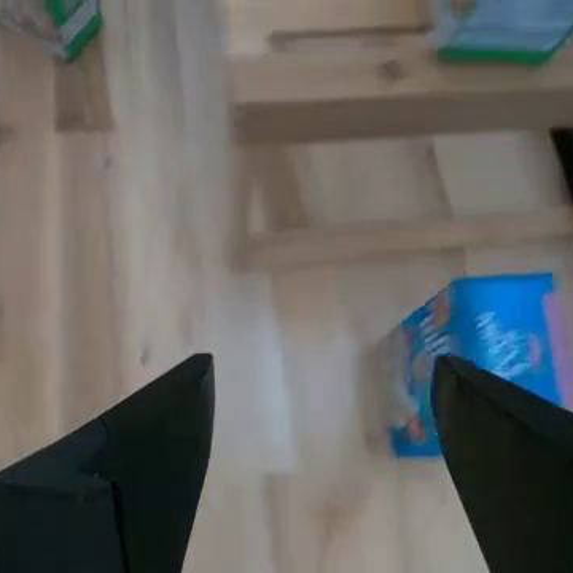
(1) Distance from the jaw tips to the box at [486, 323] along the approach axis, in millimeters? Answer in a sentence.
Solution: Measured along the approach axis, the fingertips are short of the box at [486, 323] by 93 millimeters.
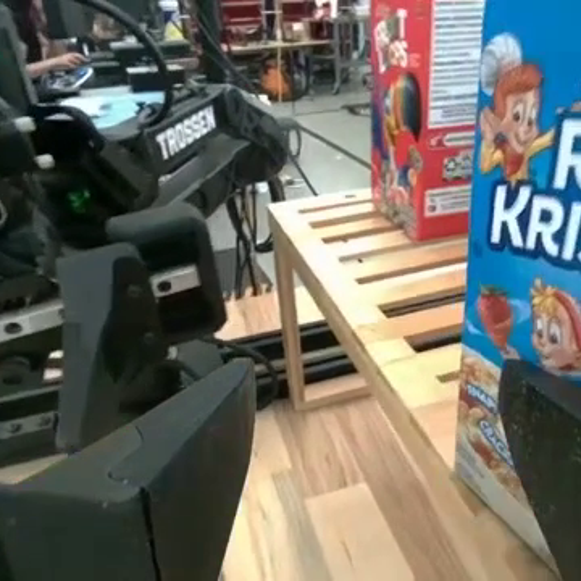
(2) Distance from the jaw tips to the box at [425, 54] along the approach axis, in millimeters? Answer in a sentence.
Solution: Measured along the approach axis, the fingertips are short of the box at [425, 54] by 166 millimeters.
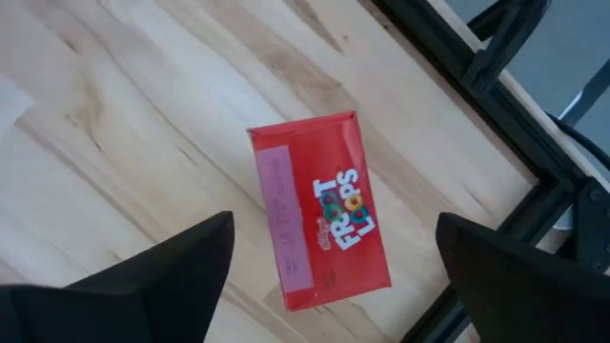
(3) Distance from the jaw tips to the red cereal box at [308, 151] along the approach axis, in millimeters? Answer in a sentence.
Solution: Measured along the approach axis, the fingertips are short of the red cereal box at [308, 151] by 20 millimeters.
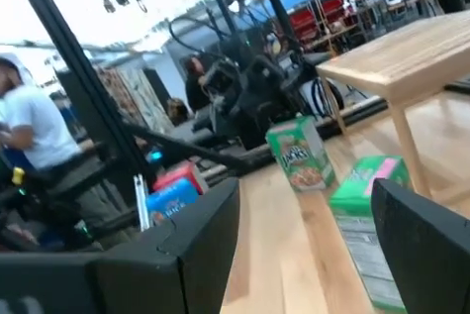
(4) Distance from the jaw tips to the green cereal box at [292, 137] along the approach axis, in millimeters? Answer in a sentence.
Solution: Measured along the approach axis, the fingertips are short of the green cereal box at [292, 137] by 409 millimeters.
